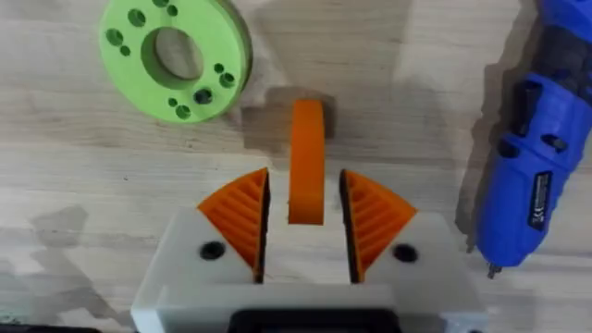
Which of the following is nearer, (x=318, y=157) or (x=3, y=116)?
(x=318, y=157)

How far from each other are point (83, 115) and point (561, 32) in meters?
0.312

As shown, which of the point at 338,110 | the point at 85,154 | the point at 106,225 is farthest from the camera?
the point at 106,225

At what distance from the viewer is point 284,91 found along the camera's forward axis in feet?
0.775

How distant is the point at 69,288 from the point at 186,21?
317 mm

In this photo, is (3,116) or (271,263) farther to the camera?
(271,263)

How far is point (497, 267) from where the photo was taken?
278 mm

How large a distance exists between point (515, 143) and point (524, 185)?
0.097 feet

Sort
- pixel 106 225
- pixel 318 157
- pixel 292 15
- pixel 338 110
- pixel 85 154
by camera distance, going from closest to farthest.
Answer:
pixel 318 157, pixel 292 15, pixel 338 110, pixel 85 154, pixel 106 225

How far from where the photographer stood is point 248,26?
21.5cm

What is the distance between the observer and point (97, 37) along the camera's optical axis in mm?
221

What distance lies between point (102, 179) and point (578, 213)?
40.0 centimetres

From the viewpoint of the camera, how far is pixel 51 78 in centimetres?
23.6

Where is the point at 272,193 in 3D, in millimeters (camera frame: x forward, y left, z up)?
(281, 23, -27)

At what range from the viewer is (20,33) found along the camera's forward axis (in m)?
0.220

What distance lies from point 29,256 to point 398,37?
386mm

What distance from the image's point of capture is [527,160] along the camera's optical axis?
217 millimetres

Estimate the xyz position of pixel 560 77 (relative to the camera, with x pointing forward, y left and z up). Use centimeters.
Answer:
(19.3, -14.8, 4.8)

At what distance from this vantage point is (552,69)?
0.636 ft

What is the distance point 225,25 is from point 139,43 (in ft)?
0.177

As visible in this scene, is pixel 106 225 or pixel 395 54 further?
pixel 106 225

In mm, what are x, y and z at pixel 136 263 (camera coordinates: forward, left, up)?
(331, 160, -100)

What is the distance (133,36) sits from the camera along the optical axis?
0.656 ft
